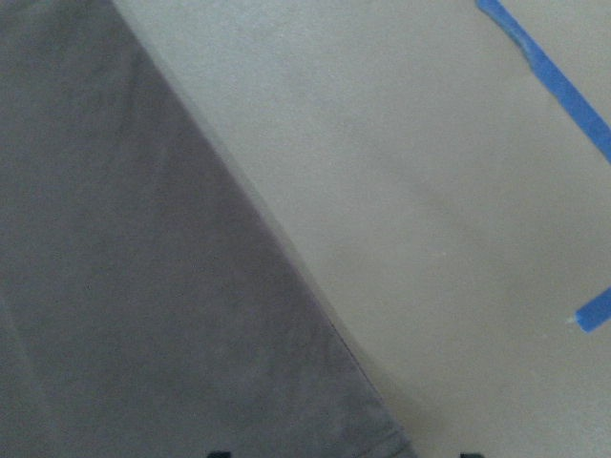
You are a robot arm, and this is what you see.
Does the spot at (542, 385) lie farther from the camera than the spot at (10, 178)? Reply YES or NO. NO.
Is it the spot at (574, 188) or the spot at (53, 114) that's farther from the camera? Use a full sentence. Of the pair the spot at (574, 188) and the spot at (53, 114), the one farther out is the spot at (53, 114).
Next, the distance between the spot at (10, 178) and the spot at (4, 204). In m, please. Use a full sentence. The vector from the spot at (10, 178) to the spot at (4, 204) has a length of 0.014 meters.
Between the spot at (53, 114) and the spot at (574, 188), how far is it (m)? Use a full sentence. The Euclidean distance from the spot at (574, 188) to the spot at (53, 114) measures 0.256 meters.
distance camera the spot at (251, 339)
In m, please. Use a full sentence. The range from the camera to the spot at (251, 339) is 0.201 meters.
How far away from the viewer does the spot at (463, 129) sit (m)? Tell me briefly. The spot at (463, 129) sits 0.207 meters from the camera.
